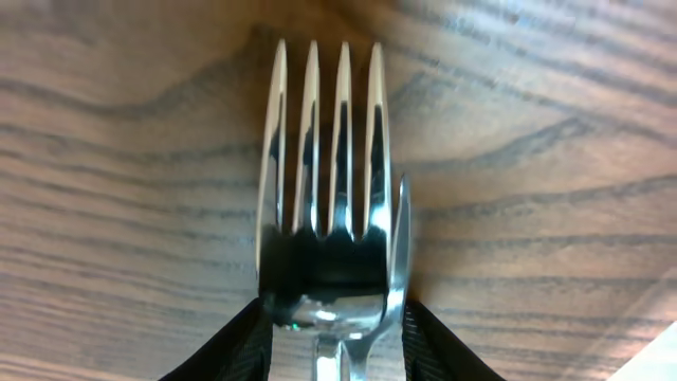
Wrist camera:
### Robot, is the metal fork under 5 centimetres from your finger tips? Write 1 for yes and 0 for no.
1

